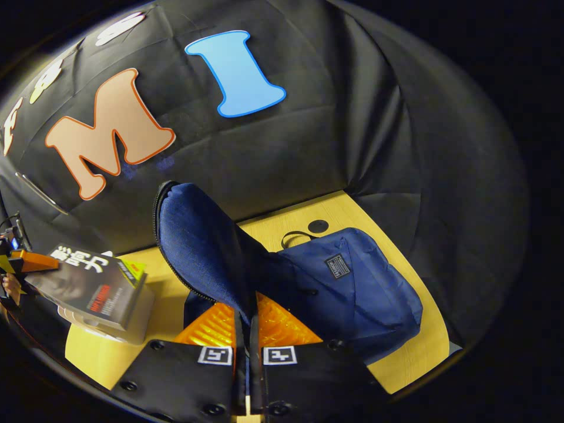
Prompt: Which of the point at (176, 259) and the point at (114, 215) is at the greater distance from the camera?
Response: the point at (114, 215)

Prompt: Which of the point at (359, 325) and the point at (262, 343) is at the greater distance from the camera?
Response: the point at (359, 325)

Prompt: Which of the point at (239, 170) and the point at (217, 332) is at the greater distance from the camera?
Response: the point at (239, 170)

